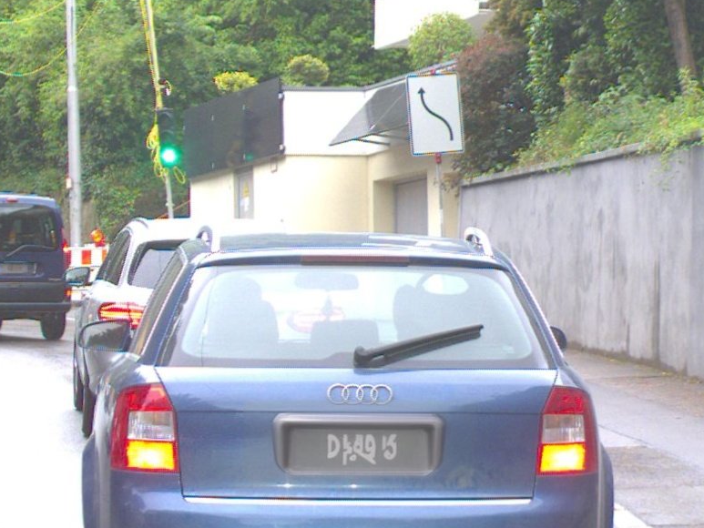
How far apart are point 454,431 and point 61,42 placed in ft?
164

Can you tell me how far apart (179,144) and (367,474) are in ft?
156

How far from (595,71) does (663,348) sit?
267 inches

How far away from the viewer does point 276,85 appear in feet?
166

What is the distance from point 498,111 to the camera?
36457 mm

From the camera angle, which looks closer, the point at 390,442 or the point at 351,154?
the point at 390,442

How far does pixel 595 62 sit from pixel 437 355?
25.3 m

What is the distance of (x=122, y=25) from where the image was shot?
58.3 metres

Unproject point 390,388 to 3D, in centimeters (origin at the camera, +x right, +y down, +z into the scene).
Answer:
(11, 37, 946)

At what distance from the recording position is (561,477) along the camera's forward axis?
9.28 meters

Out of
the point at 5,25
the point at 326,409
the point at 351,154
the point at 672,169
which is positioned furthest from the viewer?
the point at 5,25

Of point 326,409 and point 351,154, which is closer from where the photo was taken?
point 326,409

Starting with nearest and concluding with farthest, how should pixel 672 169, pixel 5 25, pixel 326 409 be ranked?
pixel 326 409
pixel 672 169
pixel 5 25

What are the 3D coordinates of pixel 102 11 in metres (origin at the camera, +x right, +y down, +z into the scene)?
(-4.48, -4.50, 56.19)

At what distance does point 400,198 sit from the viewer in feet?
152

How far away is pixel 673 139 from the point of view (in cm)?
2658

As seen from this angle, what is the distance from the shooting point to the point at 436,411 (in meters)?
9.50

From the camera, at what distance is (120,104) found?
56.9 m

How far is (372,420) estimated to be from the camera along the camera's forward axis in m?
9.44

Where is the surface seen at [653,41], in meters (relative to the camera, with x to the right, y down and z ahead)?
(3.08, -2.26, 31.76)

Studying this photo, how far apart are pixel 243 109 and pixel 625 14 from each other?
16520mm

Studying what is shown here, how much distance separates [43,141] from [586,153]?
3093 centimetres

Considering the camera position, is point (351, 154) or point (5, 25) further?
point (5, 25)
